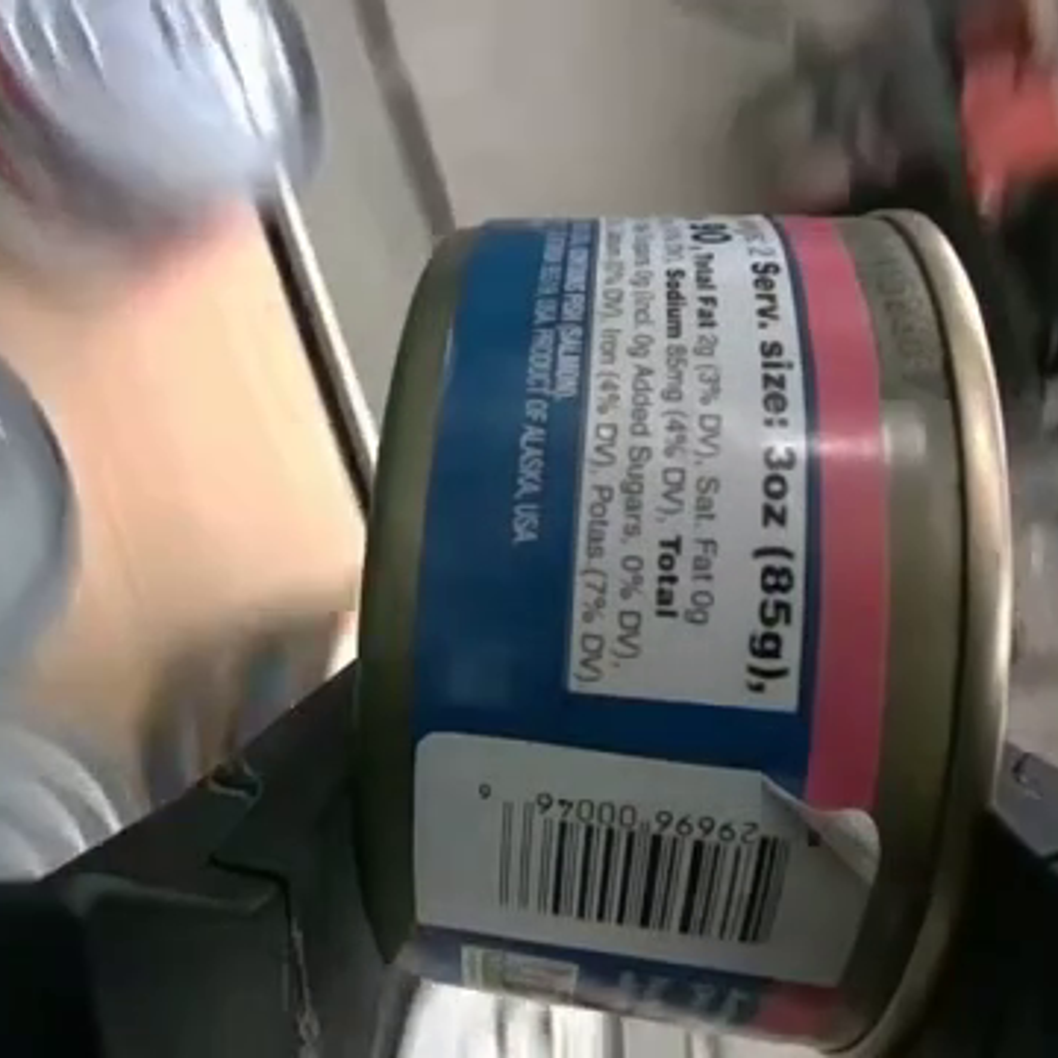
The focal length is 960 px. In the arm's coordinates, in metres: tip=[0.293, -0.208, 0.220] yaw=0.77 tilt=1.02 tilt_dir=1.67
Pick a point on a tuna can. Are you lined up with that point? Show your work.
Tuna can: at (692, 518)
Going straight down, the gripper lands at: (84, 783)
Error right in the image ~ -0.027 m (measured parallel to the ground, though from here the point appears right of the landing spot)
Error up in the image ~ 0.004 m
Image right, in the arm's axes = (cos(yaw), sin(yaw)) = (cos(0.77), sin(0.77)) = (0.718, 0.696)
Image up, in the arm's axes = (-sin(yaw), cos(yaw)) = (-0.696, 0.718)
Move = error right * image right + error up * image up = -0.027 * (0.718, 0.696) + 0.004 * (-0.696, 0.718) = (-0.022, -0.016) m
New position = tip + move = (0.293, -0.208) + (-0.022, -0.016) = (0.271, -0.224) m
Distance to move = sqrt((-0.022)**2 + (-0.016)**2) = 0.027 m
Lined up (within 0.02 m)? 0.027 >= 0.02, so no
